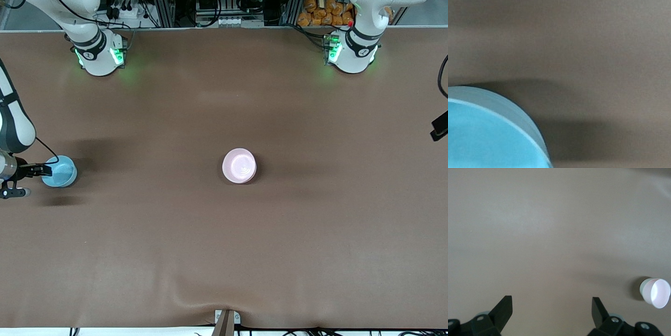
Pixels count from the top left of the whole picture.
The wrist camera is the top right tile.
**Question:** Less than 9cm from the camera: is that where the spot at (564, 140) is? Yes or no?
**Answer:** no

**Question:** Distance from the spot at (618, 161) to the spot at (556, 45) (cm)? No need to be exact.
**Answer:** ~9cm

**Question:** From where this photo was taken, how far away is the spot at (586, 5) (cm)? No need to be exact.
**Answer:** Somewhere near 18cm.

